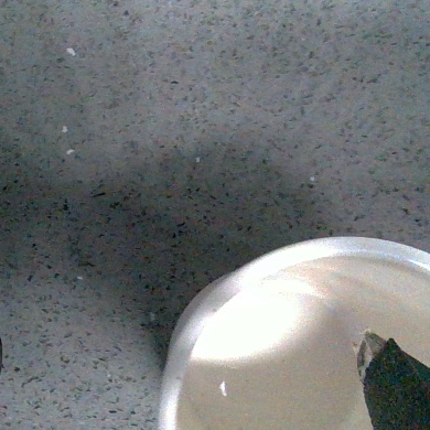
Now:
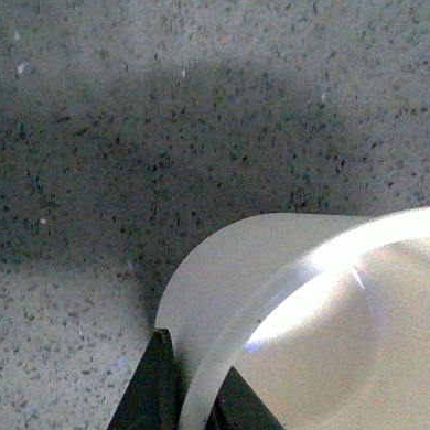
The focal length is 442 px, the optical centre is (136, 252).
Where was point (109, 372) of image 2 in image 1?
[133, 411]
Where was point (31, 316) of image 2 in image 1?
[66, 360]
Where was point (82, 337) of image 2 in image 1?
[110, 380]
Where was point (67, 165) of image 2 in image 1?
[102, 232]
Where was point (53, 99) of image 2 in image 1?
[92, 179]
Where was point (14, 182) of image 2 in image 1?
[57, 245]
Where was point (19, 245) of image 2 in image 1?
[59, 298]
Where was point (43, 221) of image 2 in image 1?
[80, 277]
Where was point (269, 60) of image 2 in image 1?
[267, 149]
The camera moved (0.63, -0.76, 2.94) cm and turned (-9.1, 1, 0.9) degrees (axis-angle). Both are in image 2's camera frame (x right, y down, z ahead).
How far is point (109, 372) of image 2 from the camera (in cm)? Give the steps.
Same point in image 1: (133, 411)
Lens distortion: small
Without the rotation = (133, 411) rotated by (9.1, -1, -0.9) degrees = (127, 336)
Shift in y = 336 − 372 = -36 px
Pixels from centre = 336 − 252 = 84 px
Depth = (focal length × move down − pixels from centre × move ahead) / shift = (442 × (-0.76) − 84 × 2.94) / (-36) = (-335.92 − 246.96) / (-36) = -582.88 / (-36) = 16.2 cm
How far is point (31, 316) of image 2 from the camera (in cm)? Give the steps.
Same point in image 1: (66, 360)
Lens distortion: small
Without the rotation = (66, 360) rotated by (9.1, -1, -0.9) degrees = (61, 289)
Shift in x = 61 − 31 = 30 px
Pixels from centre = 61 − 136 = -75 px
Depth = (focal length × move right − pixels from centre × move ahead) / shift = (442 × 0.63 − (-75) × 2.94) / 30 = (278.46 − (-220.5)) / 30 = 498.96 / 30 = 16.6 cm
